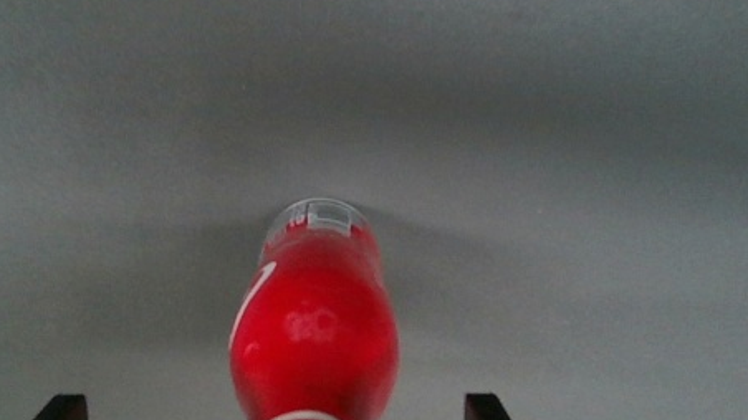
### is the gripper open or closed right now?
it's open, with the two dark fingertips well apart.

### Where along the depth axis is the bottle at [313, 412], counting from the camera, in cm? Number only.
13.3

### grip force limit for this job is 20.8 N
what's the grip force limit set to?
20.8 N

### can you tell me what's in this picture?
a red bottle with some white markings sits on a plain grey surface, with two dark gripper tips showing at the bottom edge.

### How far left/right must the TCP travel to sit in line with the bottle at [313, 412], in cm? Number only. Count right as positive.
1.1

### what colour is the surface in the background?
plain grey

